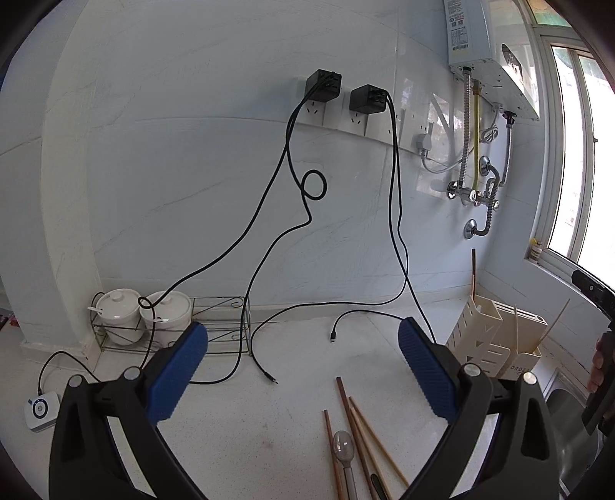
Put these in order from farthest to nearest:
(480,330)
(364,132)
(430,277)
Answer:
1. (430,277)
2. (364,132)
3. (480,330)

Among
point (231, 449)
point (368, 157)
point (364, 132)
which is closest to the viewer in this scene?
point (231, 449)

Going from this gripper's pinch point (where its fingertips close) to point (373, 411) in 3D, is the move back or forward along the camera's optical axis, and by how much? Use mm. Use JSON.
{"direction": "forward", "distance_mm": 177}

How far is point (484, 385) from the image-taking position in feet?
0.175

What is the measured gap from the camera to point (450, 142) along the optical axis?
1.493 feet

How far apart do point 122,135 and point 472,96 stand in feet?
2.707

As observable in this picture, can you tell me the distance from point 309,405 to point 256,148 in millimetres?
424

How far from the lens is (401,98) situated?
380mm

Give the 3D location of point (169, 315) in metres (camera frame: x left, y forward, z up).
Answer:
(0.220, 0.332, -0.093)

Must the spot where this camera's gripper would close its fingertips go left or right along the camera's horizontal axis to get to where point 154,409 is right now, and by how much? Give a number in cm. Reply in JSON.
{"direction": "left", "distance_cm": 5.0}

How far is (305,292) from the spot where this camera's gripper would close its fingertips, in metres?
0.382

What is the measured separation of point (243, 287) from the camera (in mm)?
461

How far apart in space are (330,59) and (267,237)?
0.364m

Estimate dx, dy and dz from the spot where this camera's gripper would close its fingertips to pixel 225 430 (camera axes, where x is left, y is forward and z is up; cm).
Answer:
(10.9, 11.9, -20.4)

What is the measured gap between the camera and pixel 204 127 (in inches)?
12.58

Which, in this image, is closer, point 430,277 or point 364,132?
point 364,132

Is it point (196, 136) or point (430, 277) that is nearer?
point (196, 136)

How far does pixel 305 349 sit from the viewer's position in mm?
435

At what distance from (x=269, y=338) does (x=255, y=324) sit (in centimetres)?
5.0

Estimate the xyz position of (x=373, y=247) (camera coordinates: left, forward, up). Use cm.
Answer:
(-15.5, 51.4, 2.5)

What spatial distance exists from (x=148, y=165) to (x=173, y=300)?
23.9 cm

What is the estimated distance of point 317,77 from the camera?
27.5 cm

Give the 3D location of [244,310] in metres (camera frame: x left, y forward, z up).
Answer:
(0.121, 0.458, -0.106)

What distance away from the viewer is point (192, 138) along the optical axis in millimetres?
321

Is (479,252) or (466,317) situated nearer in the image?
(466,317)

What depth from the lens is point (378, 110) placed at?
1.060 ft

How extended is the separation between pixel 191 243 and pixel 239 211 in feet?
0.346
